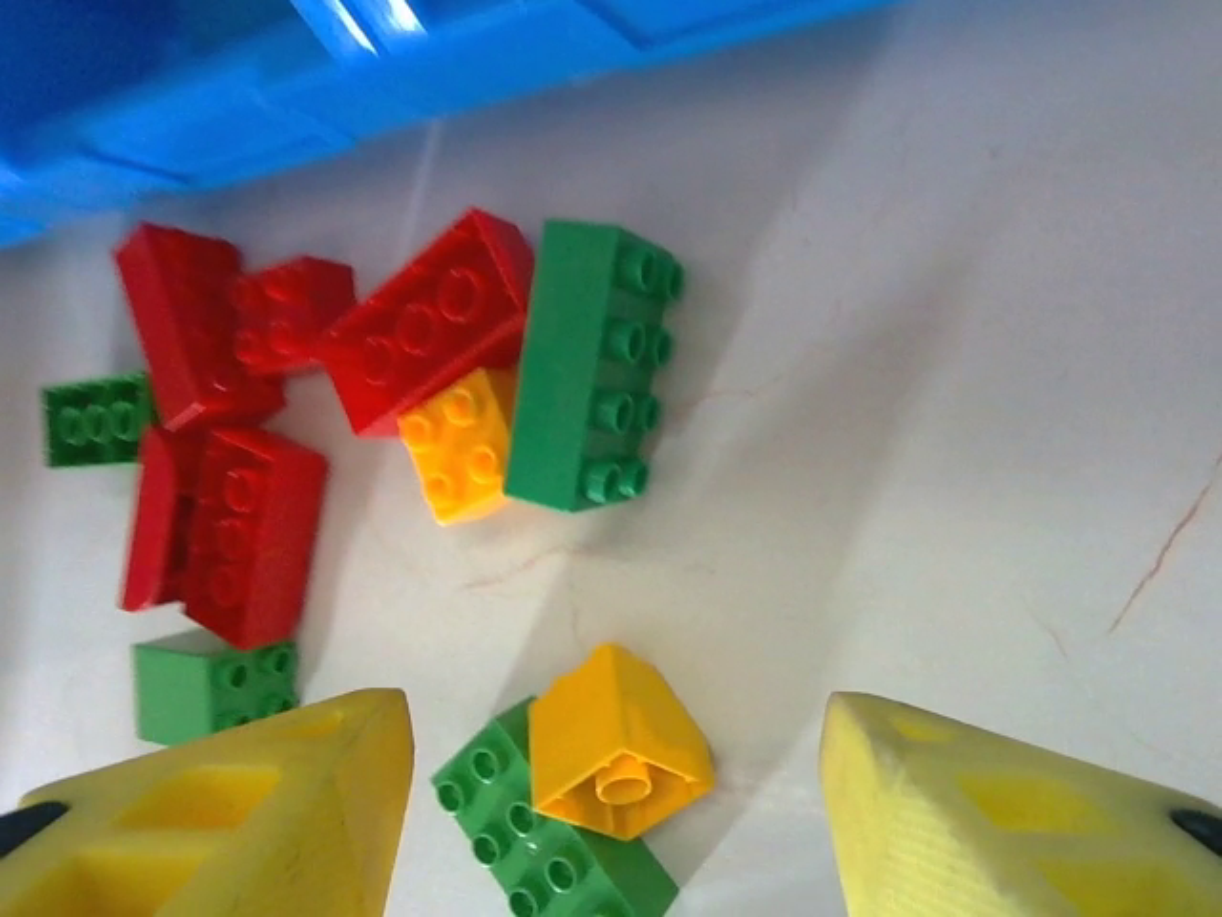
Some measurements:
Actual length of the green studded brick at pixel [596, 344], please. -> about 61 mm
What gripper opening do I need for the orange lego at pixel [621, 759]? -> about 42 mm
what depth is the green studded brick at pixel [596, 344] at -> about 161 mm
